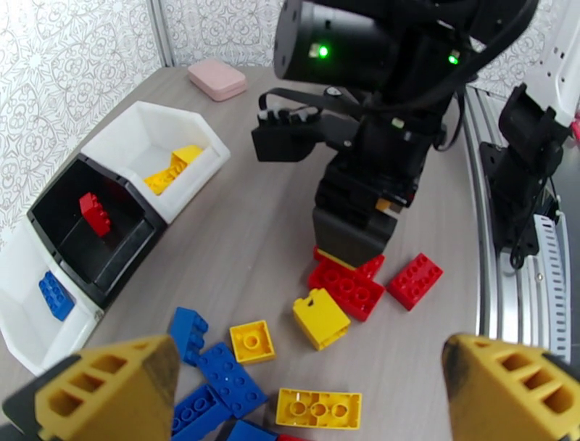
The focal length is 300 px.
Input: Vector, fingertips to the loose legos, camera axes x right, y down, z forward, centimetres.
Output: (-4.8, 6.2, 14.5)
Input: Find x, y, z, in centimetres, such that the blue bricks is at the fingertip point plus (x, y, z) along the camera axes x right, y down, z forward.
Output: (-7.3, 8.8, 12.0)
